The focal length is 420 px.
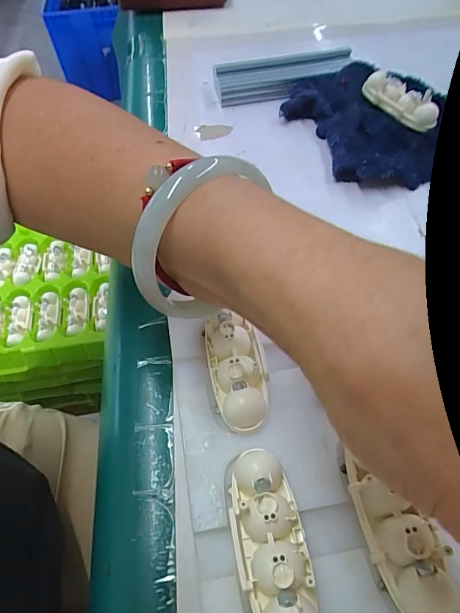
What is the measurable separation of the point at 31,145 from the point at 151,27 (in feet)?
1.146

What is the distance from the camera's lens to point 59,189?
0.168m

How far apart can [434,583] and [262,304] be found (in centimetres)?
10.7

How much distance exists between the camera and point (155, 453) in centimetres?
19.3

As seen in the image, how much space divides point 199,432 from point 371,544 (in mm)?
76

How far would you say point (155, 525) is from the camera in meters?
0.175

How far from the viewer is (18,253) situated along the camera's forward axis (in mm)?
498

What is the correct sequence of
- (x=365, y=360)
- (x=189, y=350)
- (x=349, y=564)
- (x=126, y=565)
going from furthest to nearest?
(x=189, y=350) > (x=126, y=565) > (x=349, y=564) > (x=365, y=360)

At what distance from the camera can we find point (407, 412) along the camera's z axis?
8.6 cm

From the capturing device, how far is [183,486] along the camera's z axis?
0.180m

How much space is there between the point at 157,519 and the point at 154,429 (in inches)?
1.51

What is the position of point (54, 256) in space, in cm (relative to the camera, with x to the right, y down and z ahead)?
(-20.5, -5.8, 49.1)

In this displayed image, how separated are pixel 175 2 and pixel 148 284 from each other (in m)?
0.454

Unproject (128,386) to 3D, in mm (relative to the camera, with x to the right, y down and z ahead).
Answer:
(-52, 41, 213)

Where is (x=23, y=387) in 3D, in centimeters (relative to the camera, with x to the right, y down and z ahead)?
(-22.6, 8.9, 46.0)

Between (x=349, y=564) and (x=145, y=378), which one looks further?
(x=145, y=378)

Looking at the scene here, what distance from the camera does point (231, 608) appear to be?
0.467 feet

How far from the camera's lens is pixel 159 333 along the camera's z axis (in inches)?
8.92

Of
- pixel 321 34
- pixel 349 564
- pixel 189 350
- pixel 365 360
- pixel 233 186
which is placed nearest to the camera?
pixel 365 360

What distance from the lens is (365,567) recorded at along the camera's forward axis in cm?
14.8

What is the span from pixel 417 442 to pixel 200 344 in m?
0.127

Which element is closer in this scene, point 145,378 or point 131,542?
point 131,542

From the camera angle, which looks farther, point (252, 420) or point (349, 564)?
point (252, 420)
